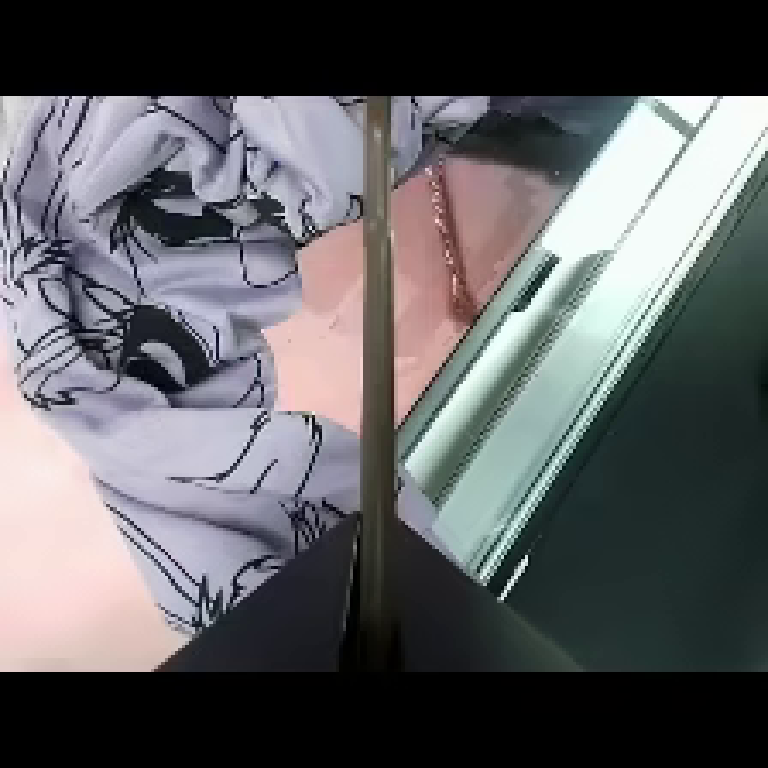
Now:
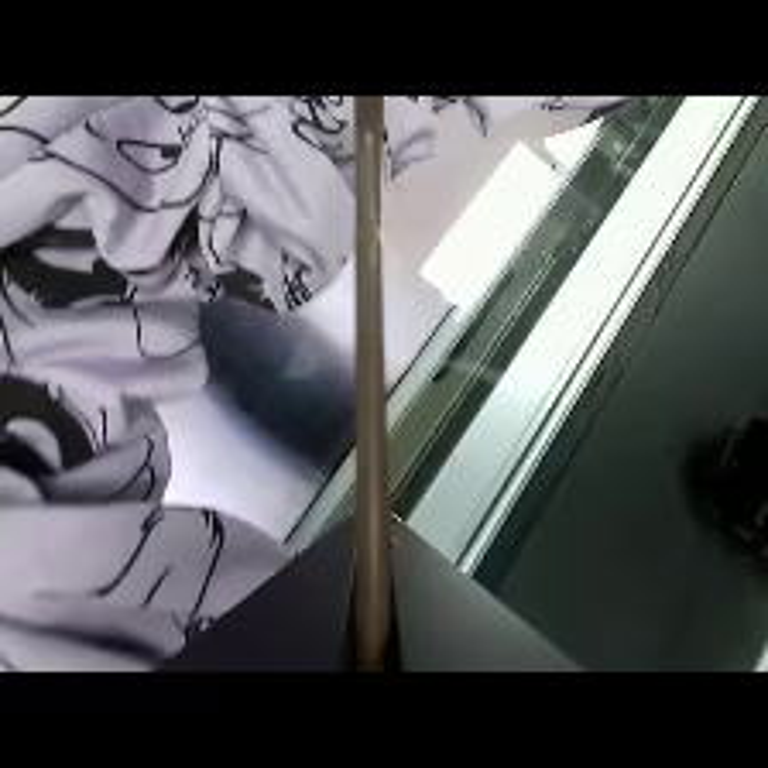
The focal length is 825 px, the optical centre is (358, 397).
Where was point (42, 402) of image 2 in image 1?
[167, 326]
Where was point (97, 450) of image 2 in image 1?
[213, 365]
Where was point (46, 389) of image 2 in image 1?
[169, 314]
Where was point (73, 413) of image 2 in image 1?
[192, 333]
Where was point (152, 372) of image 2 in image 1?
[255, 297]
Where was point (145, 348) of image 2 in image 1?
[250, 279]
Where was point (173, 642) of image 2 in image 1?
[281, 525]
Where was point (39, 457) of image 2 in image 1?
[167, 374]
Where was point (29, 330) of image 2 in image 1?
[153, 265]
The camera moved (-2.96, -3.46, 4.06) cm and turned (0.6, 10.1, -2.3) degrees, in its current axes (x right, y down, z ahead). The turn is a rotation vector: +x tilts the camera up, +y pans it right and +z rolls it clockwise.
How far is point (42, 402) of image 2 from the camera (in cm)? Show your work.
Match in image 1: (167, 326)
Lens distortion: small
Corrected for the turn = (167, 326) rotated by (-0.6, -10.1, 2.3) degrees = (9, 320)
Disparity in y = 320 − 402 = -82 px
Pixels from centre = 320 − 397 = -77 px
Depth = (focal length × move down − pixels from centre × move ahead) / disparity = (825 × (-3.46) − (-77) × 4.06) / (-82) = (-2854.5 − (-312.62)) / (-82) = -2541.88 / (-82) = 31.0 cm
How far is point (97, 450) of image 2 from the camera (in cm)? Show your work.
Match in image 1: (213, 365)
Lens distortion: small
Corrected for the turn = (213, 365) rotated by (-0.6, -10.1, 2.3) degrees = (58, 363)
Disparity in y = 363 − 450 = -87 px
Pixels from centre = 363 − 397 = -34 px
Depth = (focal length × move down − pixels from centre × move ahead) / disparity = (825 × (-3.46) − (-34) × 4.06) / (-87) = (-2854.5 − (-138.04)) / (-87) = -2716.46 / (-87) = 31.2 cm
